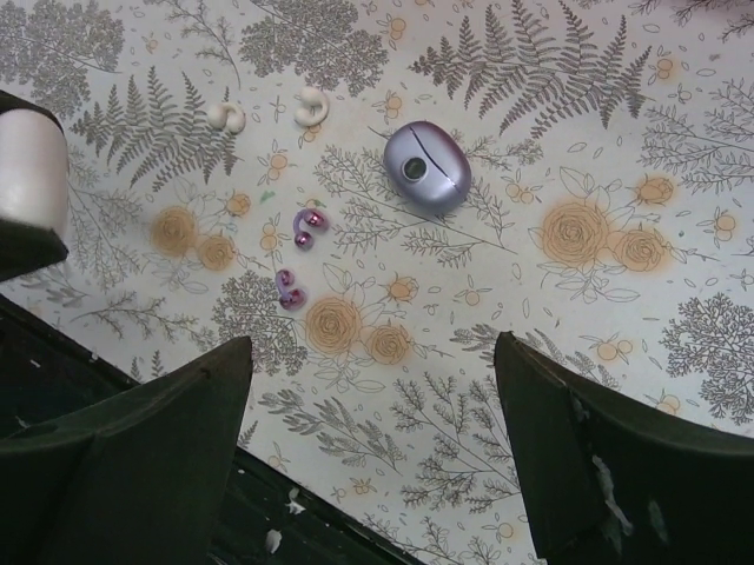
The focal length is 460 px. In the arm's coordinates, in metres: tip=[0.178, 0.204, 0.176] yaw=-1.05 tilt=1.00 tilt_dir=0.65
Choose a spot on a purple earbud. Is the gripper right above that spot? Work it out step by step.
Purple earbud: at (291, 299)
Where the gripper would land: (427, 345)
Gap right in the image: about -0.090 m
Gap up in the image: about 0.031 m
Image right, in the arm's axes = (cos(yaw), sin(yaw)) = (cos(-1.05), sin(-1.05)) = (0.498, -0.867)
Image up, in the arm's axes = (-sin(yaw), cos(yaw)) = (0.867, 0.498)
Move = gap right * image right + gap up * image up = -0.090 * (0.498, -0.867) + 0.031 * (0.867, 0.498) = (-0.018, 0.093) m
Target = tip + move = (0.178, 0.204) + (-0.018, 0.093) = (0.160, 0.297) m
Distance to move = sqrt((-0.018)^2 + 0.093^2) = 0.095 m
Lined up (within 0.02 m)? 0.095 >= 0.02, so no
